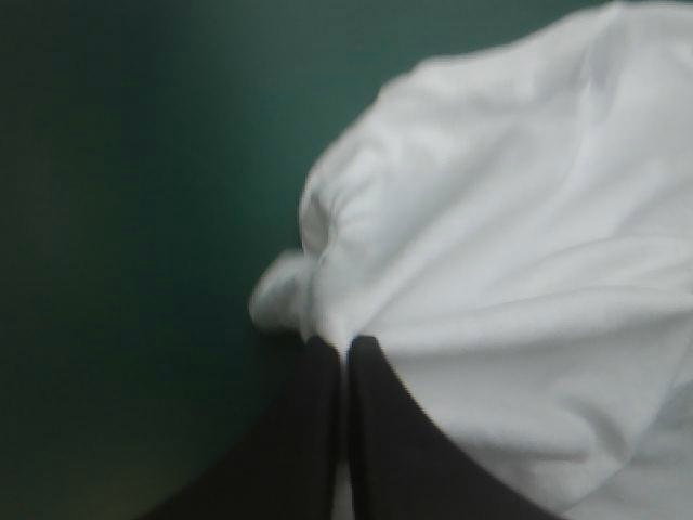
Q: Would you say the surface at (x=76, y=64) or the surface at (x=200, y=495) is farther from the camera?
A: The surface at (x=76, y=64).
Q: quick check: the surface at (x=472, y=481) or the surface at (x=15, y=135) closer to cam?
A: The surface at (x=472, y=481).
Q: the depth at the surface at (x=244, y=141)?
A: 36.8 cm.
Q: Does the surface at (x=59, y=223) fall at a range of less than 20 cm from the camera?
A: No.
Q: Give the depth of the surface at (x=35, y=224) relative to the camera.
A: 36.6 cm.
